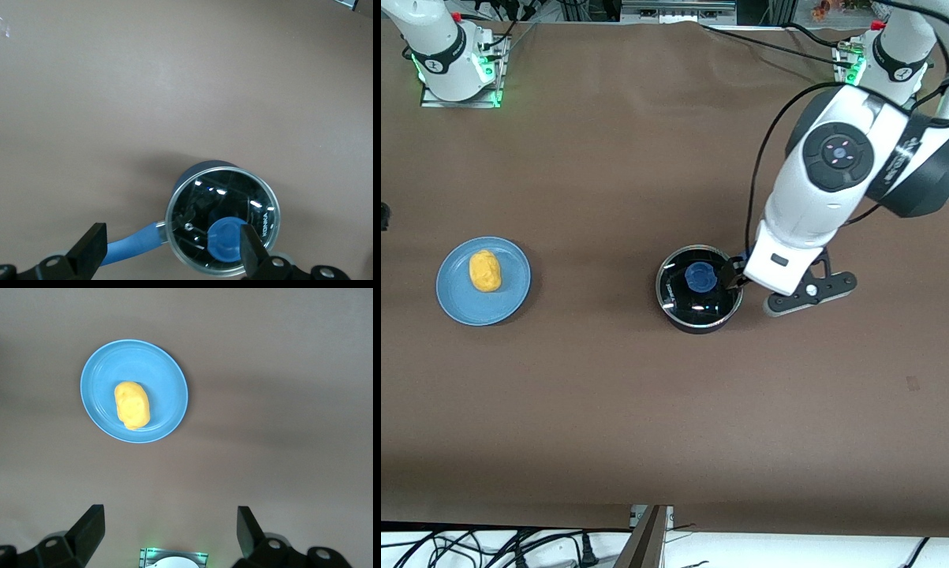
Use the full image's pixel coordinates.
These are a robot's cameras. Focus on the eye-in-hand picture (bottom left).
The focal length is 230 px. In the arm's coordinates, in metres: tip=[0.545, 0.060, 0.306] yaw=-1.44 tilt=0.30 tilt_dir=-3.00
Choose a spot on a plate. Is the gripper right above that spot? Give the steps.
Plate: pixel (166, 381)
Spot straight below the gripper: (179, 399)
Error right in the picture ≈ -0.024 m
Error up in the picture ≈ 0.032 m
Picture right, in the arm's axes = (cos(yaw), sin(yaw)) = (cos(-1.44), sin(-1.44)) = (0.130, -0.991)
Picture up, in the arm's axes = (-sin(yaw), cos(yaw)) = (0.991, 0.130)
Move = error right × picture right + error up × picture up = -0.024 × (0.130, -0.991) + 0.032 × (0.991, 0.130) = (0.029, 0.028) m
Target = tip + move = (0.545, 0.060) + (0.029, 0.028) = (0.574, 0.088) m
Distance to move = √(0.029² + 0.028²) = 0.040 m
Lined up (within 0.02 m)? 0.040 ≥ 0.02, so no
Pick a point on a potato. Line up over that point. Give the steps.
Potato: pixel (132, 405)
Spot straight below the gripper: (179, 399)
Error right in the picture ≈ -0.083 m
Error up in the picture ≈ 0.000 m
Picture right, in the arm's axes = (cos(yaw), sin(yaw)) = (cos(-1.44), sin(-1.44)) = (0.130, -0.991)
Picture up, in the arm's axes = (-sin(yaw), cos(yaw)) = (0.991, 0.130)
Move = error right × picture right + error up × picture up = -0.083 × (0.130, -0.991) + 0.000 × (0.991, 0.130) = (-0.011, 0.082) m
Target = tip + move = (0.545, 0.060) + (-0.011, 0.082) = (0.534, 0.142) m
Distance to move = √((-0.011)² + 0.082²) = 0.083 m
Lined up already (within 0.02 m)? 0.083 ≥ 0.02, so no
